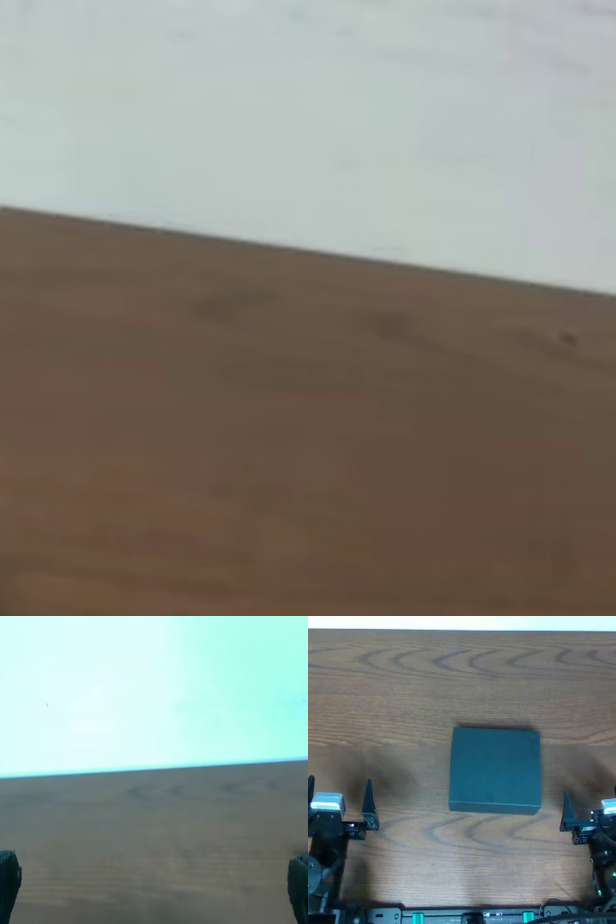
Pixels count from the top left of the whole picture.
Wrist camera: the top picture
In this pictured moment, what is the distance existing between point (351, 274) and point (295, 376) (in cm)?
12.6

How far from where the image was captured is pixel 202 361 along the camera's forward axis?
495mm

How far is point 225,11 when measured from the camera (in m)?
0.56

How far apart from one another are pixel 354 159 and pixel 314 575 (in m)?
0.28

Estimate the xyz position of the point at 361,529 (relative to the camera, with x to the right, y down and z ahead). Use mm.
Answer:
(19, 84, 408)

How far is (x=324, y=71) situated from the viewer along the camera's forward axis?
0.58m

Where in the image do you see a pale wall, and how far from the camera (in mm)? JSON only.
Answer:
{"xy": [258, 25], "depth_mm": 564}

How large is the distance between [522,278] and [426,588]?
28.9 centimetres

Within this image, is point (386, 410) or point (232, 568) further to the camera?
point (386, 410)

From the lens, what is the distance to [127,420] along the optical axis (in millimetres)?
442

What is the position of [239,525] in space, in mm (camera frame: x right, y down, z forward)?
(-26, 81, 394)

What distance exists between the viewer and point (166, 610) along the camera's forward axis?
347mm

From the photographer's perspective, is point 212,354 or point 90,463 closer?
point 90,463

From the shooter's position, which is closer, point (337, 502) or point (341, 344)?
point (337, 502)

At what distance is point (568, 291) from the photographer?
64.8 centimetres

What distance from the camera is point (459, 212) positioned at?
618mm

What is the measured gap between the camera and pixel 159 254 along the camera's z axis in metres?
0.59

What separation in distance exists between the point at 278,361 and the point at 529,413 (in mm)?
118
